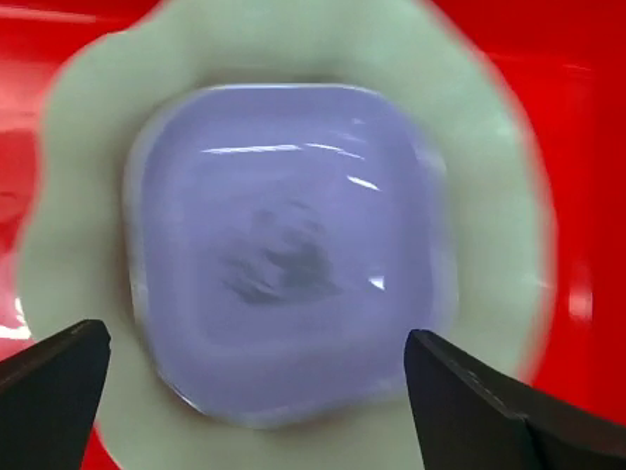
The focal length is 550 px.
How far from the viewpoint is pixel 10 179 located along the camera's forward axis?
241mm

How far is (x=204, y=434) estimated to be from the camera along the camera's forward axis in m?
0.215

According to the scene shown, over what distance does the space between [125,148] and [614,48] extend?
27.8 centimetres

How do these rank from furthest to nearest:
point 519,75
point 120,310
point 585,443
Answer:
point 519,75 → point 120,310 → point 585,443

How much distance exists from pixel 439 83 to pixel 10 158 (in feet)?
0.635

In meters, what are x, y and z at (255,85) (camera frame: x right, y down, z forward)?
(-0.024, -0.062, 0.233)

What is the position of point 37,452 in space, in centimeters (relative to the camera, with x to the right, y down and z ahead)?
(-5.5, 4.3, 10.3)

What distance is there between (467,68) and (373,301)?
0.115 meters

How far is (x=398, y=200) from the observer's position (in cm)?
27.3

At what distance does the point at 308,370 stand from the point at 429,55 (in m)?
0.150

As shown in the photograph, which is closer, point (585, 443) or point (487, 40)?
point (585, 443)

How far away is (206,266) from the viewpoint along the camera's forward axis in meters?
0.254

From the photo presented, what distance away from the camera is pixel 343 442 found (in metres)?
0.241

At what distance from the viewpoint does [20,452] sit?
3.76 inches

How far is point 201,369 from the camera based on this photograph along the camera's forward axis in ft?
0.765

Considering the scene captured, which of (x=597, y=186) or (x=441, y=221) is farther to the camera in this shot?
(x=597, y=186)

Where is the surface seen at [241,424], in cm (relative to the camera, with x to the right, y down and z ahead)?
(-3.0, 7.9, 22.5)

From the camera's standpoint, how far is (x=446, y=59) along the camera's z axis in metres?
0.249

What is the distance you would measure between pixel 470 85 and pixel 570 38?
0.108 meters

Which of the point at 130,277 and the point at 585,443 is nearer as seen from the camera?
the point at 585,443

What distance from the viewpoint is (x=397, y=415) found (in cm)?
25.0

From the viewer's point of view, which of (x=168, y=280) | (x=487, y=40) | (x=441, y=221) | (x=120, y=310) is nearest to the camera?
(x=120, y=310)

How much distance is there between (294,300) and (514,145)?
124mm
